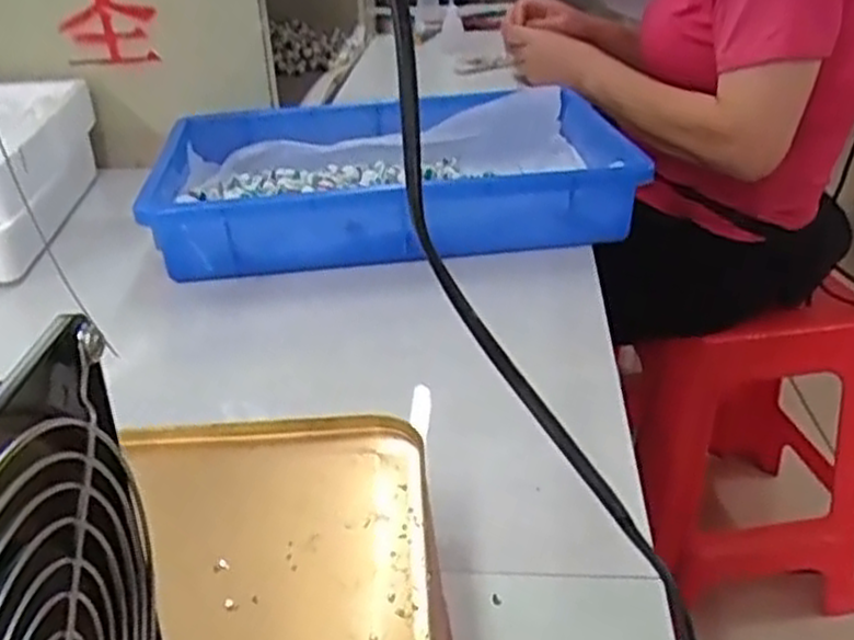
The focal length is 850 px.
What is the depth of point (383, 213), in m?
0.677
